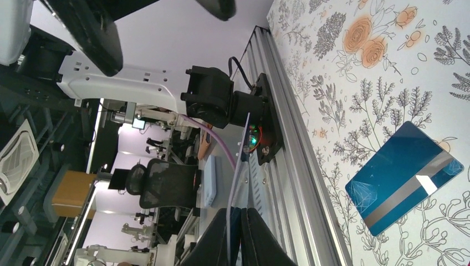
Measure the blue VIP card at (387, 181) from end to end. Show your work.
Physical size ≈ 8.3 cm
Edges: (355, 206), (436, 144)
Size in the image = √((436 - 355)² + (206 - 144)²) = 102 px
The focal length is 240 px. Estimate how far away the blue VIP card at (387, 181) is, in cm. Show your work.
Depth = focal length · physical size / size in the image = 240 · 8.3 / 102 = 19.5 cm
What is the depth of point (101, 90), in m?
0.369
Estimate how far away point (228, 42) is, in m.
0.668
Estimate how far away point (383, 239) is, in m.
0.188
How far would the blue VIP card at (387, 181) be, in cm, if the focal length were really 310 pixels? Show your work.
Depth = focal length · physical size / size in the image = 310 · 8.3 / 102 = 25.2 cm
